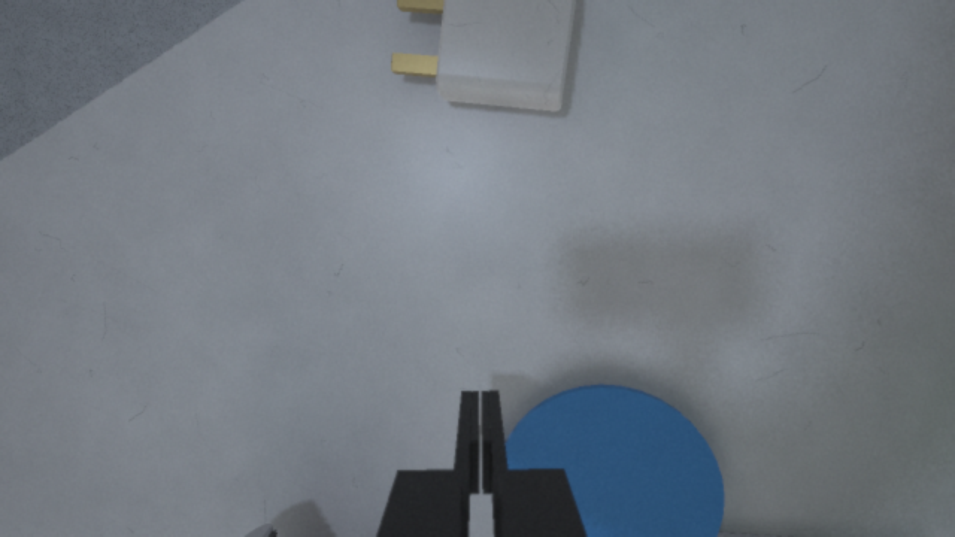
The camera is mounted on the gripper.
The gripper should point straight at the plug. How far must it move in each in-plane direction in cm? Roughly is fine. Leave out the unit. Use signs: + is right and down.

(1, -12)

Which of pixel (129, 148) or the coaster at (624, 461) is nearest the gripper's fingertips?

coaster

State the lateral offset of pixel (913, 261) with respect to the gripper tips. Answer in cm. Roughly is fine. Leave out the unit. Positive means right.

15

